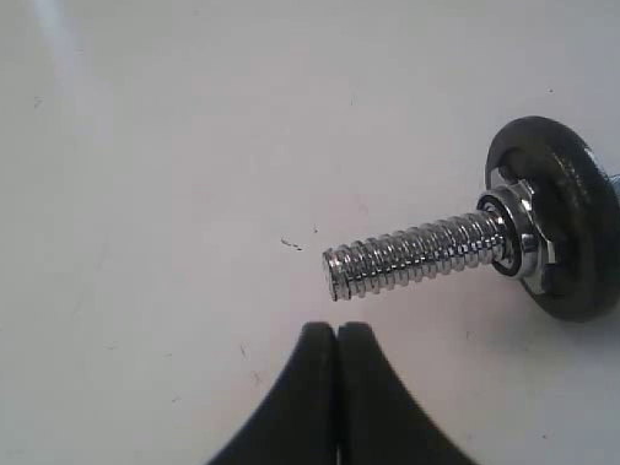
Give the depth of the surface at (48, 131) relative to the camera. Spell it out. three hundred eighty-three millimetres
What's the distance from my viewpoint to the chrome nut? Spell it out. two hundred twenty-four millimetres
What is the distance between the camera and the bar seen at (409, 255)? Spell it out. two hundred twenty-six millimetres
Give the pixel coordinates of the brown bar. not visible
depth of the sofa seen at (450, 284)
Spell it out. no sofa in view
